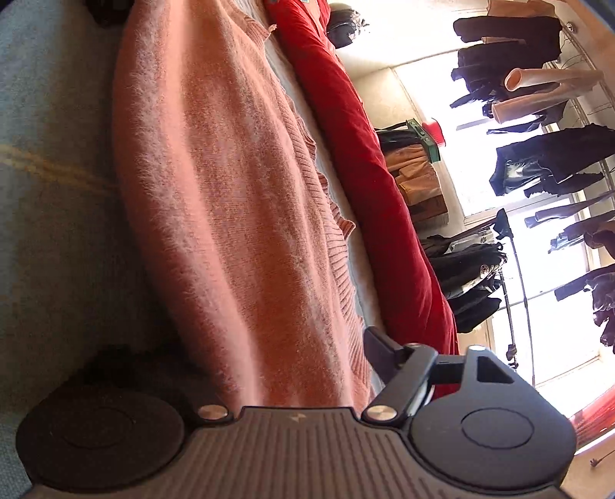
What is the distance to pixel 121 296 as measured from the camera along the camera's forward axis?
89 mm

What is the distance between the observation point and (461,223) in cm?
196.1

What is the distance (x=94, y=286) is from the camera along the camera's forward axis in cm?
8.0

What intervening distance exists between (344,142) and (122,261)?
0.533 metres

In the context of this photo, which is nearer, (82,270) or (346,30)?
(82,270)

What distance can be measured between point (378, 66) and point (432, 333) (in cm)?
255.0

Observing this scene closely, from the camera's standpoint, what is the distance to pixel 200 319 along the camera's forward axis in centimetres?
9.5

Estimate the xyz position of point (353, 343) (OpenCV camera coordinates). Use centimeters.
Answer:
(5.1, 7.4, 25.6)

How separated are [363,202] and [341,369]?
419 mm

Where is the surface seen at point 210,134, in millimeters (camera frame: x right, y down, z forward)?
(-47, -68, 136)

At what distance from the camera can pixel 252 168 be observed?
0.533 feet

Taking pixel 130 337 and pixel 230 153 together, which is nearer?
pixel 130 337

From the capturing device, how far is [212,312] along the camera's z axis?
0.329ft

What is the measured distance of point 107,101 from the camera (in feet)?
0.305

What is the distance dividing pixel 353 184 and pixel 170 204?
1.623ft

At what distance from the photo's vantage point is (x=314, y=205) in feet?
0.777

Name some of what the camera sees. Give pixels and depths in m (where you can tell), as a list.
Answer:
- rack [582,114]
- ribbed hem [338,246]: 0.277 m

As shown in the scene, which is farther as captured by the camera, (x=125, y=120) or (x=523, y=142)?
(x=523, y=142)
